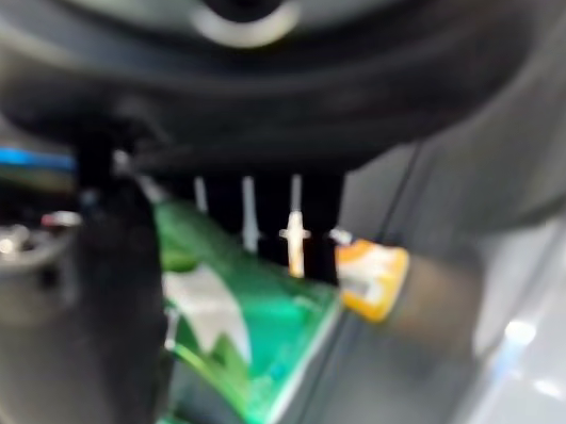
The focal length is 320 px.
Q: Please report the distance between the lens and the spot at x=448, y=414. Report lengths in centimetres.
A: 9 centimetres
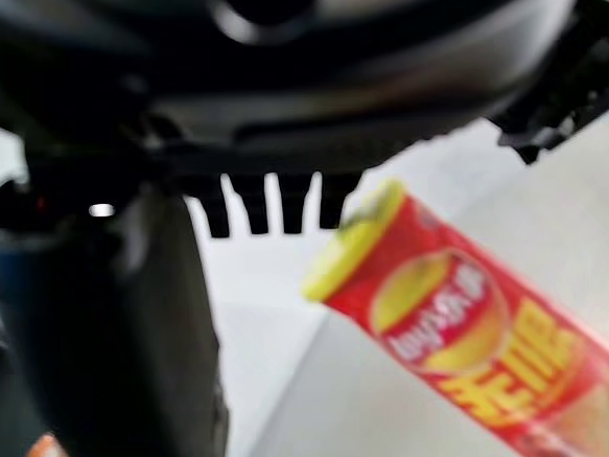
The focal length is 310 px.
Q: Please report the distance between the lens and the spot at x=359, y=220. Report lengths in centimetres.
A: 15 centimetres
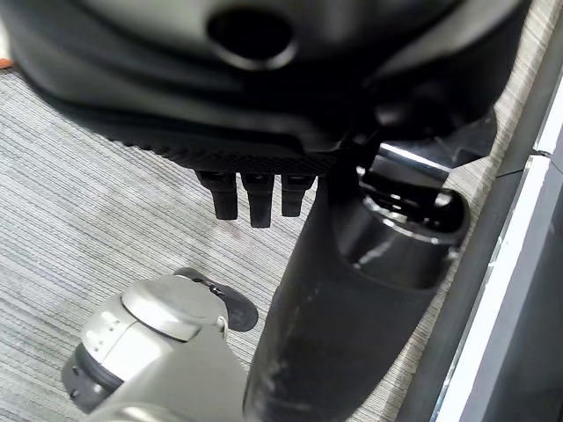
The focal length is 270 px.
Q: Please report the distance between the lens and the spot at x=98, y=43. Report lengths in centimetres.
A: 5 centimetres
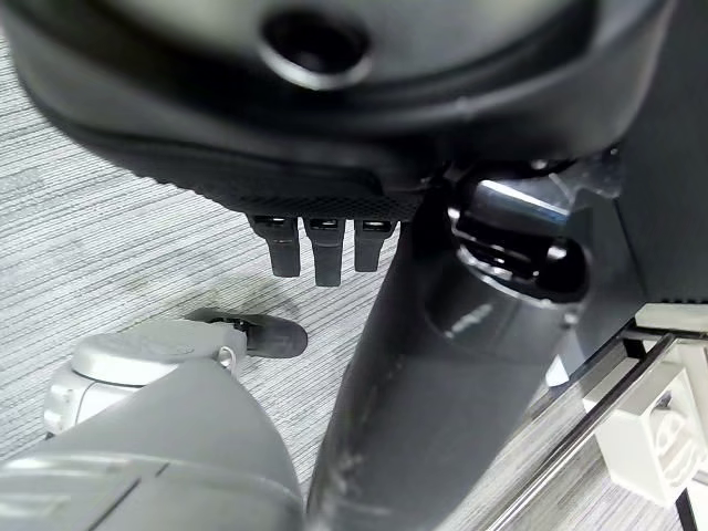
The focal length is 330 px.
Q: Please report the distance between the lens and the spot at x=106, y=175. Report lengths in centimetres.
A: 55 centimetres
